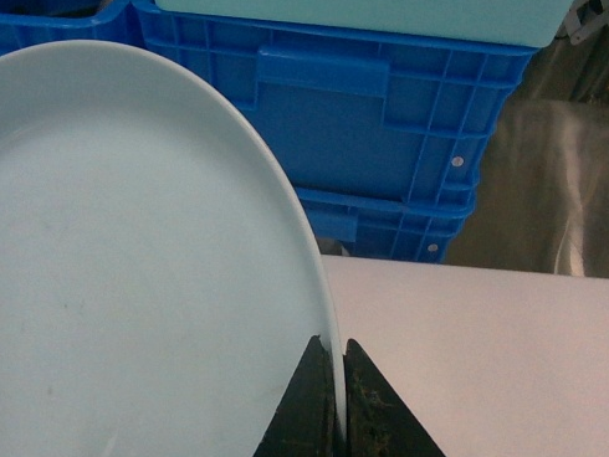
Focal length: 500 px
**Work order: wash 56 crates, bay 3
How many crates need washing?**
56 crates

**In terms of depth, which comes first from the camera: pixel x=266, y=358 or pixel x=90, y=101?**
Pixel x=266, y=358 is nearer.

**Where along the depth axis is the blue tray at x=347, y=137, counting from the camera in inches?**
Approximately 17.3 inches.

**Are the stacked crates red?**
No, they're blue.

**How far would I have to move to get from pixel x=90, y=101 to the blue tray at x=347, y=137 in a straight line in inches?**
They're about 12.7 inches apart.

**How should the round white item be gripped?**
Pinch it gently by the rim and keep it level.

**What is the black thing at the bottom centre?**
The gripper's fingertips

